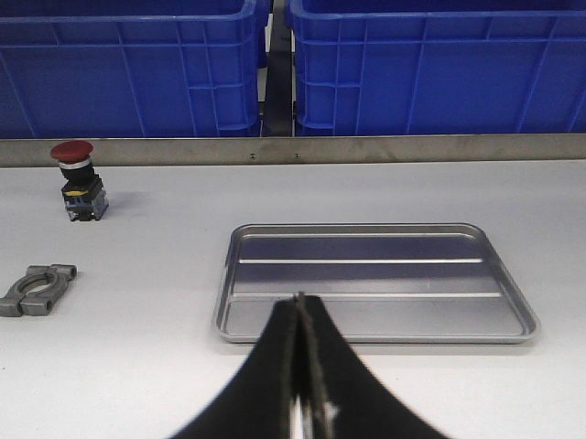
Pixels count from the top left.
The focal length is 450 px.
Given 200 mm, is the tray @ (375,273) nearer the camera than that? no
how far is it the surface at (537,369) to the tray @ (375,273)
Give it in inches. ~5.2 in
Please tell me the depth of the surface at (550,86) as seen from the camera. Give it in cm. ~50.2 cm
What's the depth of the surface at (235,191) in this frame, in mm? ~499 mm
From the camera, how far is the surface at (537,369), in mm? ~294 mm
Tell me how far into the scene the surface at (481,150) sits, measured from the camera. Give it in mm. ~539 mm
